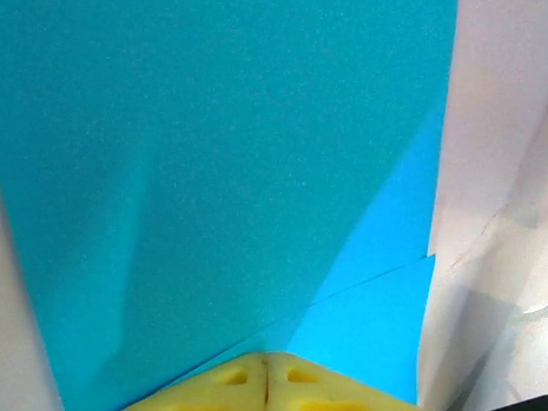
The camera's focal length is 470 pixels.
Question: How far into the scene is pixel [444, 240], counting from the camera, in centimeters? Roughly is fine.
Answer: 14

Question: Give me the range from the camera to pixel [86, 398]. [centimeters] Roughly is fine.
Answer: 7

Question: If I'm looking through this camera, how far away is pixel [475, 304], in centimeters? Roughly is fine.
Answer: 18

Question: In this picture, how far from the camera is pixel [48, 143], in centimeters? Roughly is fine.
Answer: 6

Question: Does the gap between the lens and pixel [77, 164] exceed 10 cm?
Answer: no

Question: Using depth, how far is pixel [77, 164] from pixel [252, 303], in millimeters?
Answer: 44

